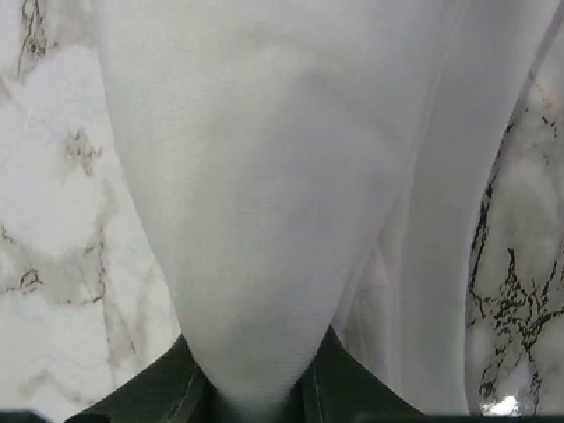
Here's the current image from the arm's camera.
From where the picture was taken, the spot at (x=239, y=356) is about 9.7 centimetres away.
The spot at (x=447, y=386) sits 14.7 centimetres from the camera.
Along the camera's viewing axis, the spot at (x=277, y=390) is 9.7 centimetres out.
